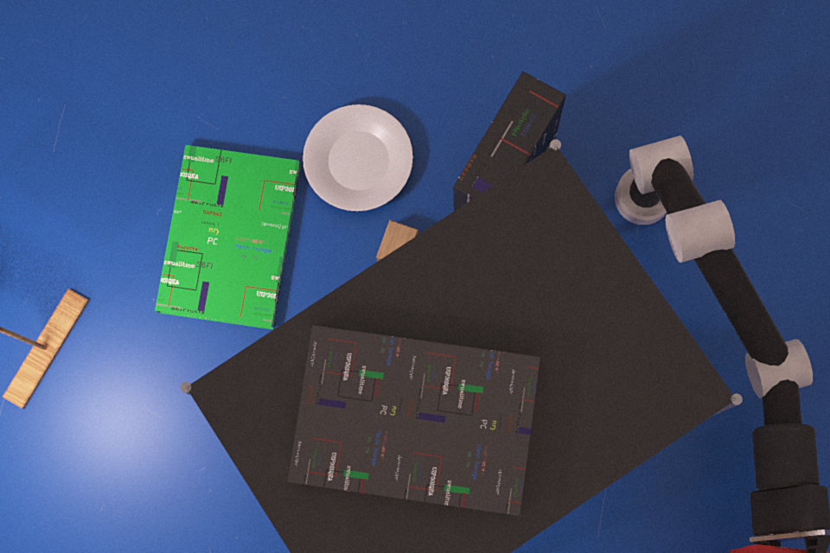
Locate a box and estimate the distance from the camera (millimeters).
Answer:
(512,136), 1558 millimeters

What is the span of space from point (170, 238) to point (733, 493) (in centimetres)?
78.0

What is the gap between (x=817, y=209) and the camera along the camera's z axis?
1.751 meters

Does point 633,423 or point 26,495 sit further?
point 26,495

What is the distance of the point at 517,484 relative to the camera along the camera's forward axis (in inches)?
45.80

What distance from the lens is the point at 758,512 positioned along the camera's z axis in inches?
60.63

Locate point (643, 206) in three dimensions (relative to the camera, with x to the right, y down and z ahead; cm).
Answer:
(28.8, -8.8, 171.9)

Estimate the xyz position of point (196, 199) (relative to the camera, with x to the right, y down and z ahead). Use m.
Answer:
(-0.282, -0.100, 1.760)

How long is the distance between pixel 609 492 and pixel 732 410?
7.36 inches

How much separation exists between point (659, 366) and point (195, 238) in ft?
2.473

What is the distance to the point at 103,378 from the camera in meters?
1.743

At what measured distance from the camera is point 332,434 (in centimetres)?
117.6

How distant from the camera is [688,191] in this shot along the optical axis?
1518 millimetres

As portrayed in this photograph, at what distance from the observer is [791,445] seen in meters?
1.516

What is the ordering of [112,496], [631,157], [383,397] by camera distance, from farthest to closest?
[112,496] → [631,157] → [383,397]

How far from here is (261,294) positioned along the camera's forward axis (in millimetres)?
1735

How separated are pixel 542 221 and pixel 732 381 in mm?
596

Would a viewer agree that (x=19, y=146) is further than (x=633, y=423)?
Yes
